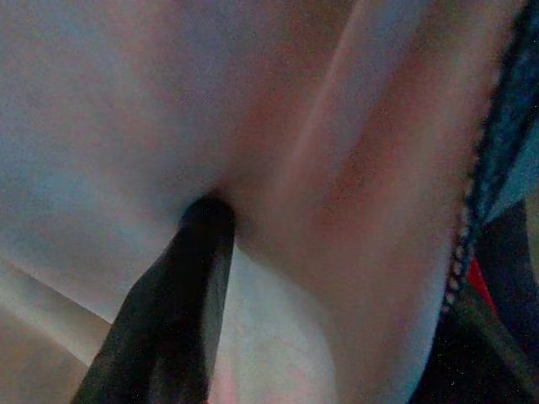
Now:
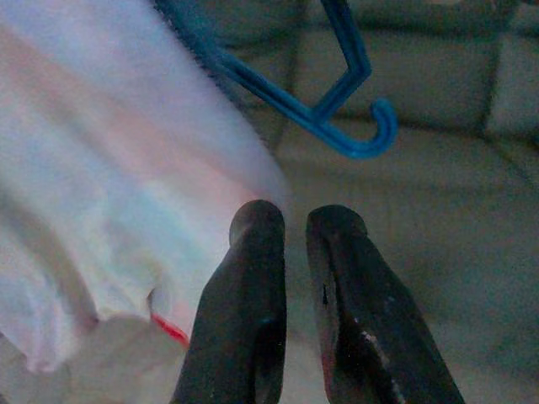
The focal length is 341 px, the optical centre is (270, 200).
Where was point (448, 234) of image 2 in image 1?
out of view
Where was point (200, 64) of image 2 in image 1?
moved
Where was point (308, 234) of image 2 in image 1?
on the gripper
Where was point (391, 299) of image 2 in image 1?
on the gripper
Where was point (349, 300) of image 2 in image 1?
on the gripper
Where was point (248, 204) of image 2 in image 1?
moved
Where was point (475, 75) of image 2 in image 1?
out of view
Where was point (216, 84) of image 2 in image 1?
moved
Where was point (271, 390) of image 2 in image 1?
on the gripper
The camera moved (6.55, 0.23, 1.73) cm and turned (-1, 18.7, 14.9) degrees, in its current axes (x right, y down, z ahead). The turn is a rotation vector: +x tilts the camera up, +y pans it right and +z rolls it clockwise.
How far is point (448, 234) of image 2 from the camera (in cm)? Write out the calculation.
Same point in image 1: out of view, so can't triangulate
Estimated depth ≈ 52.5 cm
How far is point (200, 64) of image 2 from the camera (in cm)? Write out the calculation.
Same point in image 1: it moved, so can't triangulate
Estimated depth ≈ 7.4 cm
